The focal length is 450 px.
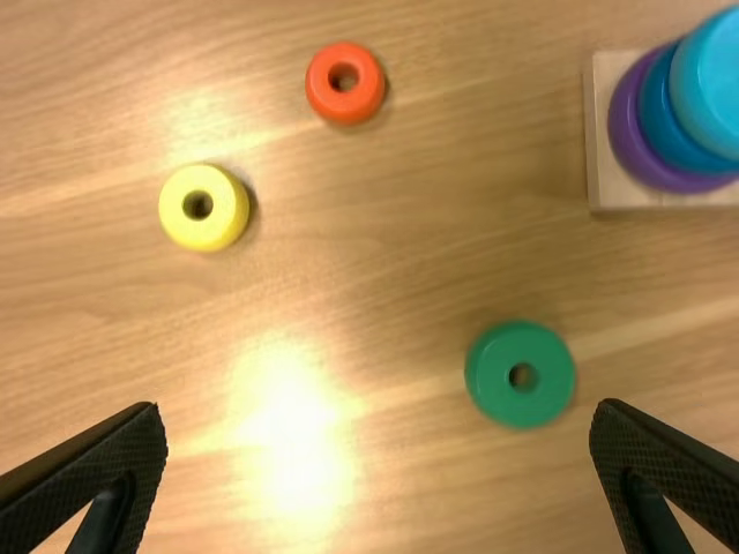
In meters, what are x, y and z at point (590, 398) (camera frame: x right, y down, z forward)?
(0.123, 0.070, 0.254)

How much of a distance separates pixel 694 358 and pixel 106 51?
38.6 centimetres

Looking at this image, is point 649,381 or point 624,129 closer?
point 624,129

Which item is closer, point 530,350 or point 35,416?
point 530,350

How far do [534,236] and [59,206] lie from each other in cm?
27.8

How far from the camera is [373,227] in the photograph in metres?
0.260

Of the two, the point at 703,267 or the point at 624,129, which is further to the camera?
the point at 703,267

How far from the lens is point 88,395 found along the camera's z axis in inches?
10.32

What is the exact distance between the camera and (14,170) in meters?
0.266

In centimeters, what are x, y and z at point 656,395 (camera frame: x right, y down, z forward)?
(16.0, 6.8, 25.4)

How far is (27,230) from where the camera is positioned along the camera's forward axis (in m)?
0.265

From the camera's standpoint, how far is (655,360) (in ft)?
0.833

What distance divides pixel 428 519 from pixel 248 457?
109 mm

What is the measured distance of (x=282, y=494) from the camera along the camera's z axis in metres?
0.258

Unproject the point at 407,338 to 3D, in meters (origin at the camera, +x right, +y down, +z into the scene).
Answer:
(0.019, 0.037, 0.258)

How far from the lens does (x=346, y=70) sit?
0.813 feet

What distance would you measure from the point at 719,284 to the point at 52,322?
38.7 cm

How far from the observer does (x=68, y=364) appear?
0.263m

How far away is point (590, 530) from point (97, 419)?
0.291 metres

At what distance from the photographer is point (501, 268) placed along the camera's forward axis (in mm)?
258

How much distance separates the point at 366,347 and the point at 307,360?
1.36 inches
